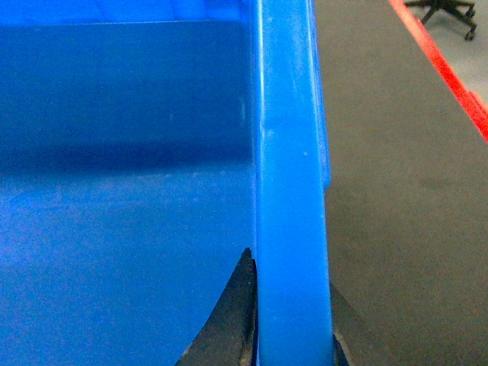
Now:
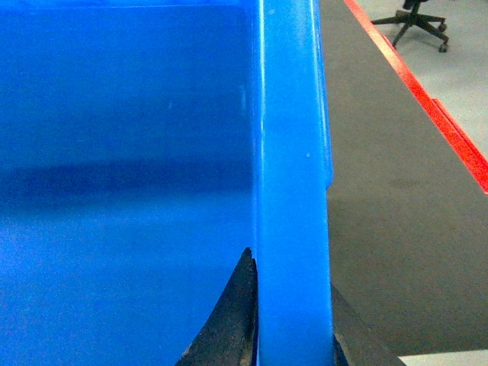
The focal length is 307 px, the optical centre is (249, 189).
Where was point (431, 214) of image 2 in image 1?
[465, 219]
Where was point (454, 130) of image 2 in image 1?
out of view
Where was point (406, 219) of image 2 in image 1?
[438, 223]
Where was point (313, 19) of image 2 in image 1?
moved
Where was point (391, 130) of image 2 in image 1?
[423, 124]
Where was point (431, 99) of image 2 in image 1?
[467, 92]
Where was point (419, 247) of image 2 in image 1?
[451, 254]
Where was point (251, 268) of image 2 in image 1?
on the gripper
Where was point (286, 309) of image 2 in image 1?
moved
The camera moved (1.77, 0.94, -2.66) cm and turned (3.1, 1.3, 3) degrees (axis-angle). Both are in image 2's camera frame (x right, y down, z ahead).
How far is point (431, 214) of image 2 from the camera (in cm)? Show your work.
Same point in image 1: (465, 219)
Lens distortion: small
Corrected for the turn = (465, 219) rotated by (-3.1, -1.3, -3) degrees = (458, 224)
Shift in x = 458 − 431 = 27 px
Pixels from centre = 458 − 249 = 209 px
Depth = (focal length × move right − pixels from centre × move ahead) ÷ shift = (307 × 1.77 − 209 × (-2.66)) ÷ 27 = (543.39 − (-555.94)) ÷ 27 = 1099.33 ÷ 27 = 40.7 cm
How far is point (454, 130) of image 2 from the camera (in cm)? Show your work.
Same point in image 1: out of view, so can't triangulate
Depth ≈ 52.5 cm
